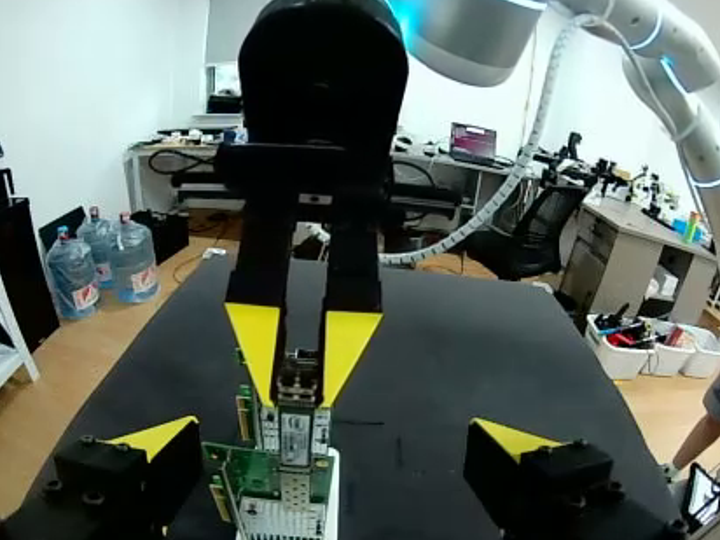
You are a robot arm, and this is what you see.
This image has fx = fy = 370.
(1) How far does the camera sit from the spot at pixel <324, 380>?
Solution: around 15.3 cm
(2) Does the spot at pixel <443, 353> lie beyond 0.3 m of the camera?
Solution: yes
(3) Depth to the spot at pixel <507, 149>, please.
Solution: around 279.1 cm
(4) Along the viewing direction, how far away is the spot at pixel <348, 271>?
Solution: around 16.5 cm
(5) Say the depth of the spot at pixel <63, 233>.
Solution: around 143.5 cm
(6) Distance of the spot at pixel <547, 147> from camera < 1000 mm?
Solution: no
